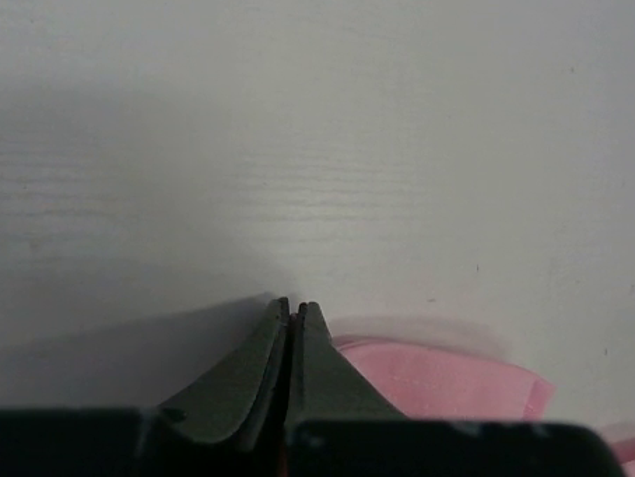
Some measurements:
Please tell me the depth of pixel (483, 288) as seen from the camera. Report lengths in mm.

206

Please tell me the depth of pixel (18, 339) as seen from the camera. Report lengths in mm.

115

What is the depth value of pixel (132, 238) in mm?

128

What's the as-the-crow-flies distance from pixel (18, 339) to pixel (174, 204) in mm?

45

